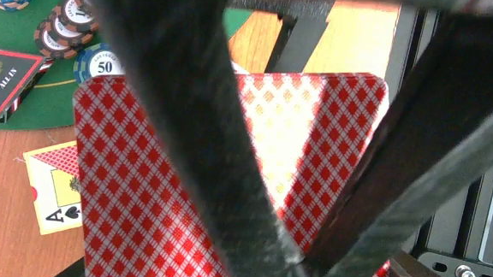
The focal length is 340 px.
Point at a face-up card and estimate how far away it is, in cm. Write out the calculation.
Position in the image: (52, 166)
Edges: (49, 147), (66, 228)
Size in pixels = sqrt((66 - 49)^2 + (228 - 147)^2) = 83 px
True size: about 6.3 cm
Distance from the camera = focal length * true size / size in pixels = 340 * 6.3 / 83 = 25.8 cm
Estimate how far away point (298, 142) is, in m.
0.07
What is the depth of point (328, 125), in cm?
7.2
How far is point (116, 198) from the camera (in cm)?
6.2
